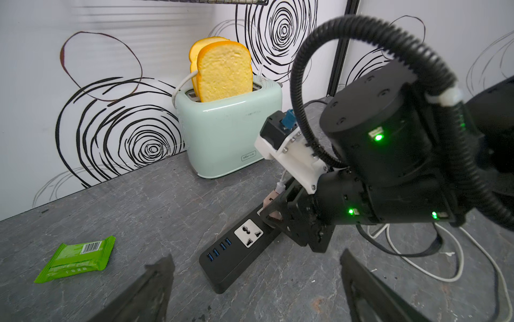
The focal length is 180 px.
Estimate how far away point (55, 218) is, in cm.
33.8
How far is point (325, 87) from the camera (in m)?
0.800
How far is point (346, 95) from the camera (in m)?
0.136
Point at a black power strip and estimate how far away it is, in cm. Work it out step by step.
Location: (225, 258)
Opposite edges: (226, 233), (251, 263)
Span in pixels = sqrt((251 - 226)^2 + (263 - 233)^2) = 39 px
Physical span: about 5.5 cm
Distance = focal length * physical span / span in pixels = 180 * 5.5 / 39 = 25.4 cm
